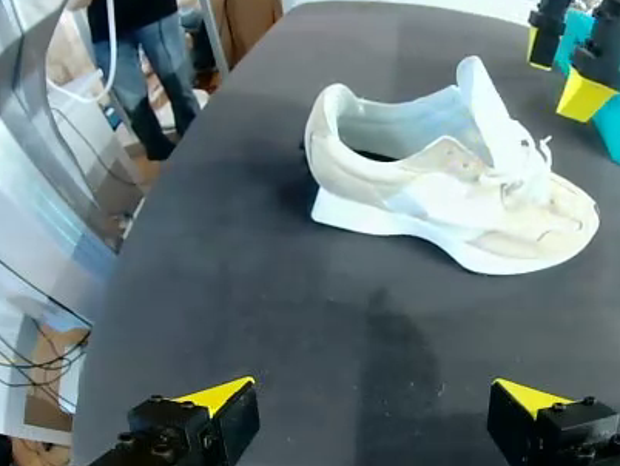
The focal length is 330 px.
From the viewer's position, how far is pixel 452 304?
253 millimetres

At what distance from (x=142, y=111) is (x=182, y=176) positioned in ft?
3.588

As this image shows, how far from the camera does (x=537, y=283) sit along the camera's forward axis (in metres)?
0.247

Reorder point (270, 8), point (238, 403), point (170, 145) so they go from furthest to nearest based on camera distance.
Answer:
point (270, 8) > point (170, 145) > point (238, 403)

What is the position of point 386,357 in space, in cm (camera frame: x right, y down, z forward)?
(5.9, 9.8, 23.8)

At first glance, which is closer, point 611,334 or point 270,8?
point 611,334

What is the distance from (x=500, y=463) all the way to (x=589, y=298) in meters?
0.187

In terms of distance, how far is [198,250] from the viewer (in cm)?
32.6

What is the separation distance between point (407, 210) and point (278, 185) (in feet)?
0.517

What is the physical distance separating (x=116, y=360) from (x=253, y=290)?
16.9 cm

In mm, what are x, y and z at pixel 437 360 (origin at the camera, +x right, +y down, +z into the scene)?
(99, 101, 229)

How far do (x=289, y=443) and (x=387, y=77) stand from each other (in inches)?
19.48

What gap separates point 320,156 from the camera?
0.256 meters

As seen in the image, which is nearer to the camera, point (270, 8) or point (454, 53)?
point (454, 53)

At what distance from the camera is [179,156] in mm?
420

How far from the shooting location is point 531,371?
20.6 cm

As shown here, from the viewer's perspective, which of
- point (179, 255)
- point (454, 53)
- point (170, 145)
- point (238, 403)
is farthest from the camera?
point (170, 145)

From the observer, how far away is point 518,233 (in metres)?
0.228

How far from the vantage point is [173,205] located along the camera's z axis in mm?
368

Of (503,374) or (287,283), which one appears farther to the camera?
(287,283)

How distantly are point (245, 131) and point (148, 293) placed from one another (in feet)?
0.790

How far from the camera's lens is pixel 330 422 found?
21.8 cm

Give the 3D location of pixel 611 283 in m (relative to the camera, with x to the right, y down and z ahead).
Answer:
(0.313, 0.045, 0.228)
